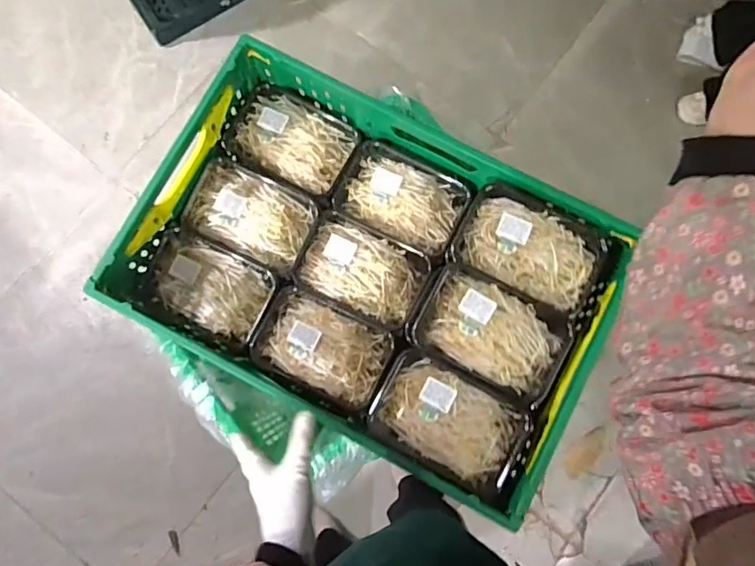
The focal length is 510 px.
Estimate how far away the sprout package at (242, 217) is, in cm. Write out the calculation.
Opposite edges: (195, 188), (304, 244)
Real size ≈ 17.8 cm
Size in pixels = sqrt((304 - 195)^2 + (244 - 188)^2) = 123 px
Depth = focal length * real size / size in pixels = 510 * 17.8 / 123 = 73.8 cm
